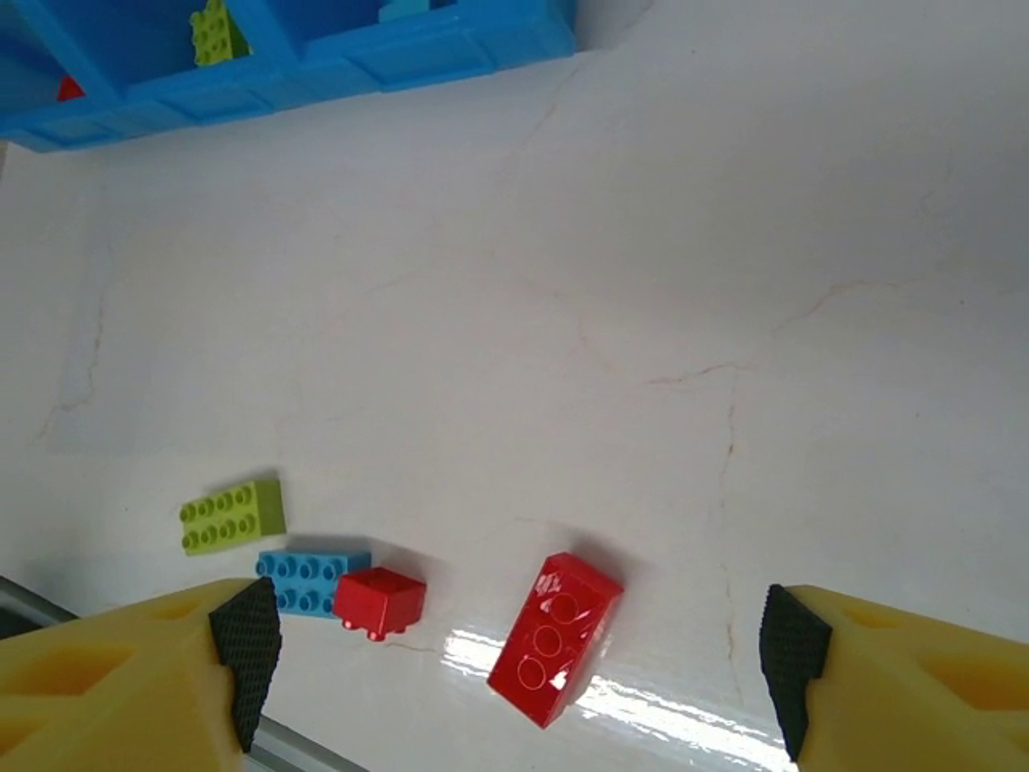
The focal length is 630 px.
- Looking at the picture, what's the actual width of the green brick at <230, 518>, in cm?
- 3.2cm
- I'd like the distance from the camera to the blue brick at <306, 578>. I need it in cm.
- 32.6cm
